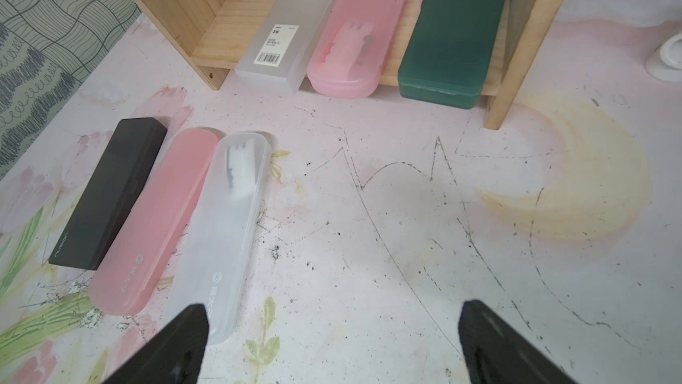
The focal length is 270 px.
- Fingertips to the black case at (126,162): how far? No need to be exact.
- 0.39 m
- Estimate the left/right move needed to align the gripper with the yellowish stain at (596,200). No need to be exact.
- right by 0.23 m
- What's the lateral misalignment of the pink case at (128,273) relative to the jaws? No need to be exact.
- left by 0.22 m
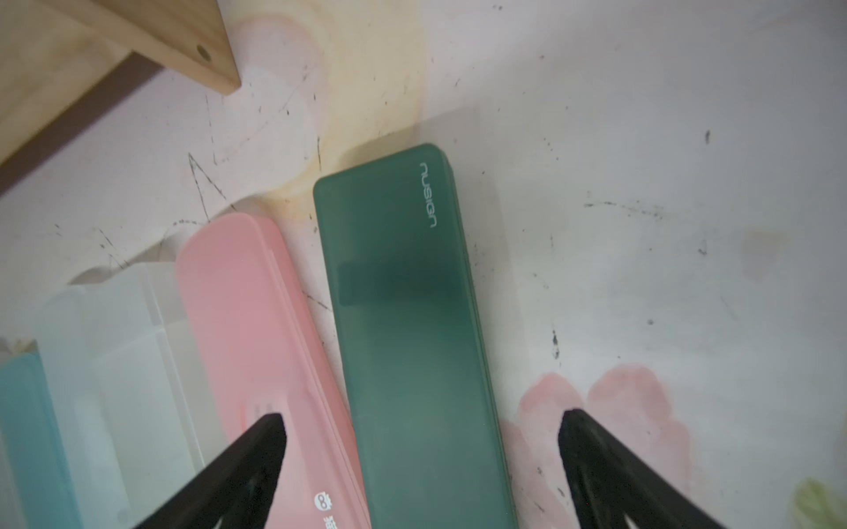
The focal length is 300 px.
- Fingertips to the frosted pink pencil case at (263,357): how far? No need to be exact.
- 0.13 m
